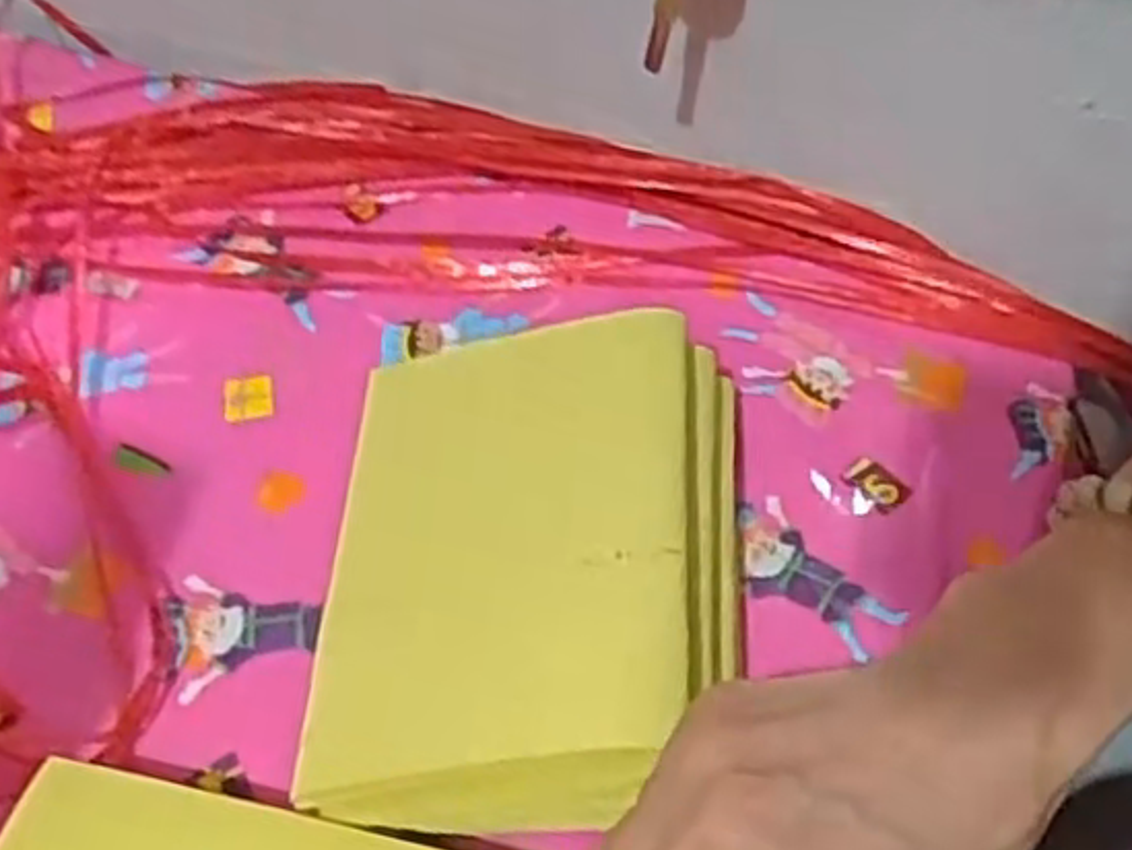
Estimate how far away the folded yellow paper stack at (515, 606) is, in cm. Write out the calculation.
Edges: (525, 331), (525, 834)
True span ≈ 16.0 cm
Apparent span = 834 − 331 = 503 px
Focal length ≈ 1310 px
Depth = focal length × true span / apparent span = 1310 × 16.0 / 503 = 41.7 cm
